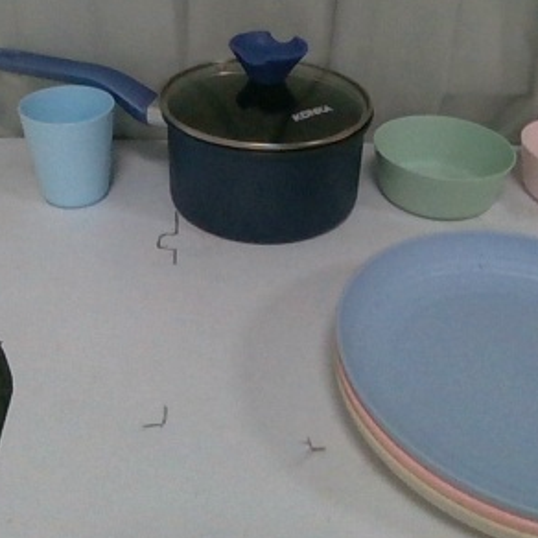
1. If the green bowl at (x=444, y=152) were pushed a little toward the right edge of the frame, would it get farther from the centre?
Yes.
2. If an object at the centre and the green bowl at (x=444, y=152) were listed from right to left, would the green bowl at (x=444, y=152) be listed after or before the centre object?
Before.
